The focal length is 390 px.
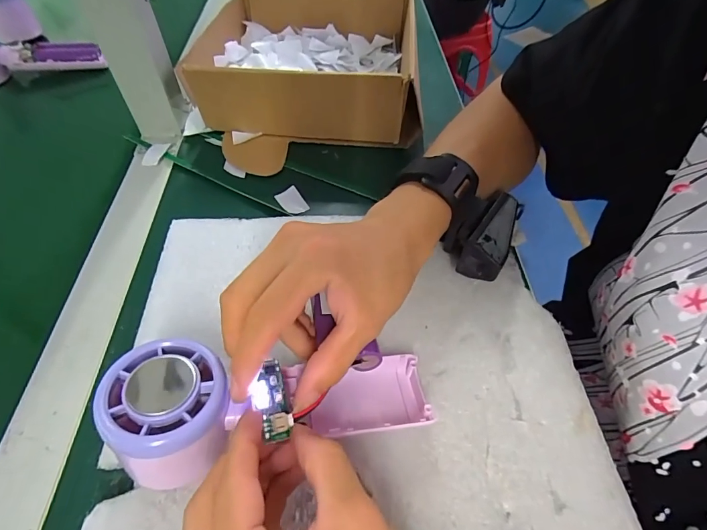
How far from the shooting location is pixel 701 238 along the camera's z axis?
0.625ft

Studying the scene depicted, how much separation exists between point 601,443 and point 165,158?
0.401 metres

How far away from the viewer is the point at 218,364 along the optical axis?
0.638 ft

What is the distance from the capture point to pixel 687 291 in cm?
19.8

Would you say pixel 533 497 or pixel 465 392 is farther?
pixel 465 392

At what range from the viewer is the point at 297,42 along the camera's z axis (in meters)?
0.453

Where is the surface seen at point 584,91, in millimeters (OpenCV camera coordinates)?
(146, -111, 246)

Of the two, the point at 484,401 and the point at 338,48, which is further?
the point at 338,48

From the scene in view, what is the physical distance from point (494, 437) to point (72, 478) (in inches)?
9.30

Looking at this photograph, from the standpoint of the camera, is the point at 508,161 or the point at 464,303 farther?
the point at 508,161

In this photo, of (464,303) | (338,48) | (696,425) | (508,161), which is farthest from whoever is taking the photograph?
(338,48)

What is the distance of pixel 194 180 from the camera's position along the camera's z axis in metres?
0.350

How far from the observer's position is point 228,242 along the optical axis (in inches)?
11.80

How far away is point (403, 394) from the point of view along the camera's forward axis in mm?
235

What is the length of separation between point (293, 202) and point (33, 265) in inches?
22.53

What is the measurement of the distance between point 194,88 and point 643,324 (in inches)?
14.92

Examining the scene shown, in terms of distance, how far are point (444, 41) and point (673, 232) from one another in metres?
1.209

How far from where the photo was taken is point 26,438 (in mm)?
226

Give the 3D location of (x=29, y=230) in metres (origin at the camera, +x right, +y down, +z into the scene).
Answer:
(-0.516, -0.055, 0.608)

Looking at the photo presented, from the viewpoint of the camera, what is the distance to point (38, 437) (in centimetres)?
22.7

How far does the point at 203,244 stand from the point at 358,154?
6.93 inches

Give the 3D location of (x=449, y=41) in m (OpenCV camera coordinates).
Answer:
(0.303, -0.708, 1.210)

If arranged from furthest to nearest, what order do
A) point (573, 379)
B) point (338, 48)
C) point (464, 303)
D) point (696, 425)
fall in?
1. point (338, 48)
2. point (464, 303)
3. point (573, 379)
4. point (696, 425)
